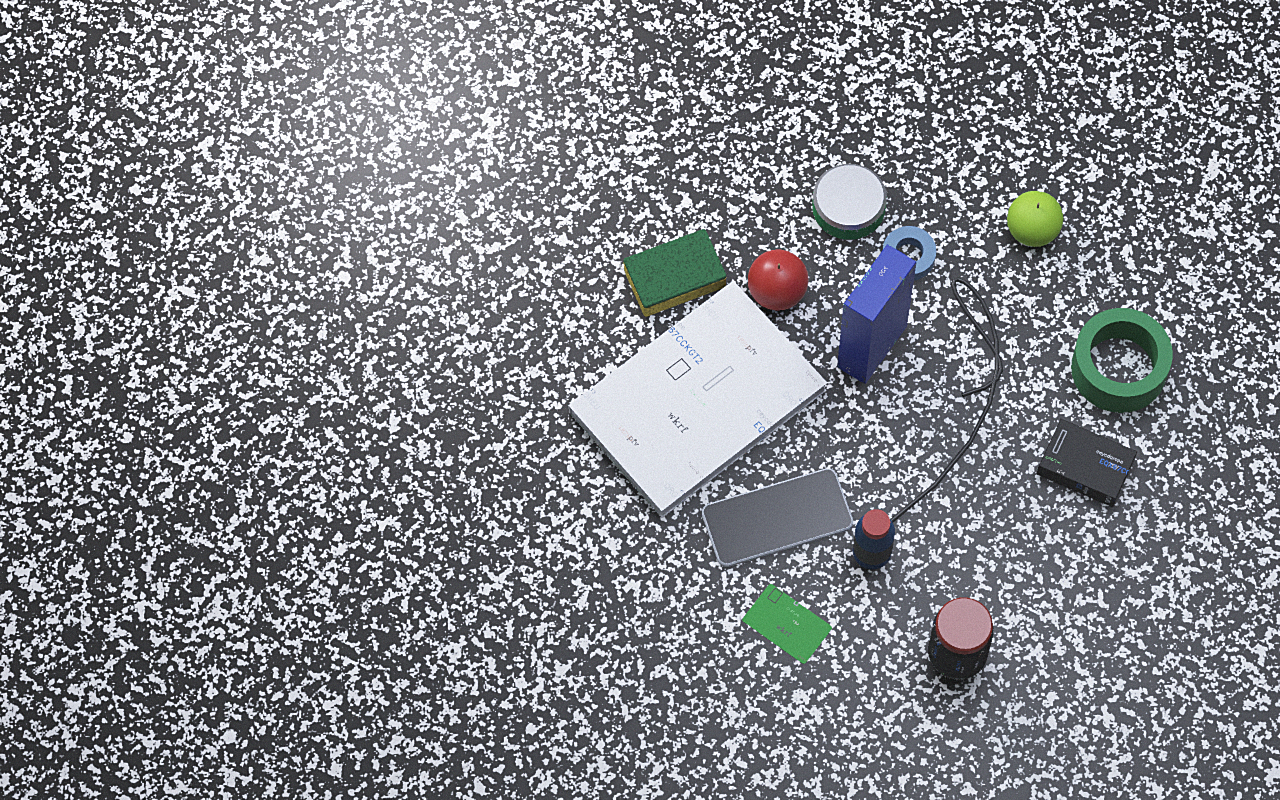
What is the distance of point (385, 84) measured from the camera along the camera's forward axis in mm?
3781

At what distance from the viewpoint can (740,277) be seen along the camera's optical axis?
3.68 meters

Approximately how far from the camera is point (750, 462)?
358.8cm

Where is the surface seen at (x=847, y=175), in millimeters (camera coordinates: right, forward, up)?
(240, 3685, 259)

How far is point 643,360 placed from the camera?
361.3 centimetres

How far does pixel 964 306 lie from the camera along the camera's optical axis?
365.1 cm

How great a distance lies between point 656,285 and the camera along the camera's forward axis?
3.64m

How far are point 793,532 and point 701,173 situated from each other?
0.46 m

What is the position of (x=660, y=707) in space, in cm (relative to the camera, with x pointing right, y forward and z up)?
(2.2, 347.9, -33.5)

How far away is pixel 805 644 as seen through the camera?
137.91 inches

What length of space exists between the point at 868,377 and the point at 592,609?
0.41m

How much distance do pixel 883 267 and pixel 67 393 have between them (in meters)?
0.94

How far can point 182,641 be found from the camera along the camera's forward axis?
3.52 m

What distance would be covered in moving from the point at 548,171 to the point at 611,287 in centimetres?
16.7
